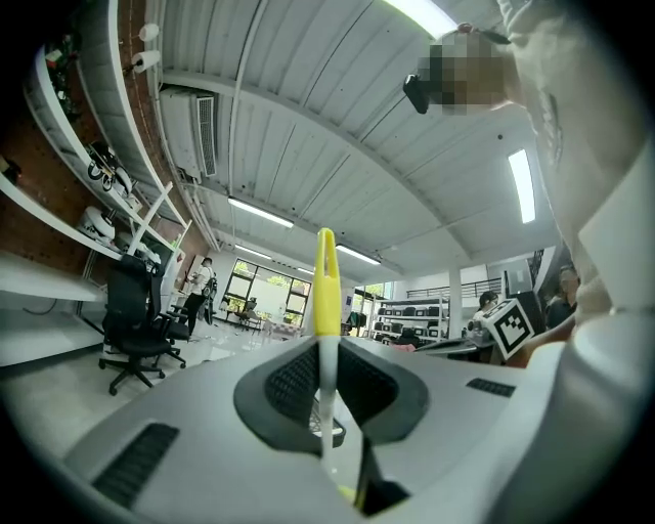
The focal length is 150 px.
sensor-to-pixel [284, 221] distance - 2.61 metres
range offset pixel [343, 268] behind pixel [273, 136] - 3.72 metres
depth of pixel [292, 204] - 2.74 metres
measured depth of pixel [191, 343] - 2.03 metres
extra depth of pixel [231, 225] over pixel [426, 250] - 0.85 metres
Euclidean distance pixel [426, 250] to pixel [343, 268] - 2.77 metres
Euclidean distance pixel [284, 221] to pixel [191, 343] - 2.79 metres
